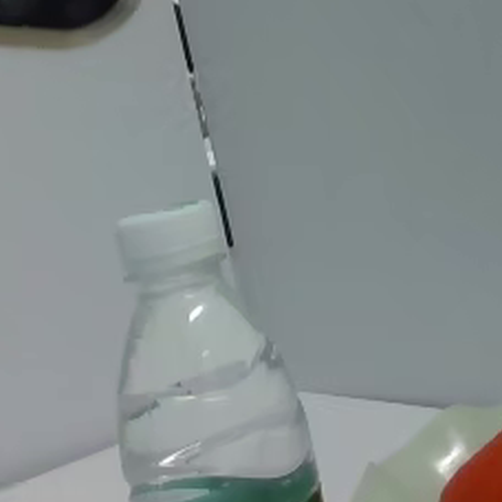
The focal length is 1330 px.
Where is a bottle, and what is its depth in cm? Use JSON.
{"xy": [227, 494], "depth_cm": 40.4}
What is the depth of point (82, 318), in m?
0.894
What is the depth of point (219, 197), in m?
0.962
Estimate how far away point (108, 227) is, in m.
0.911
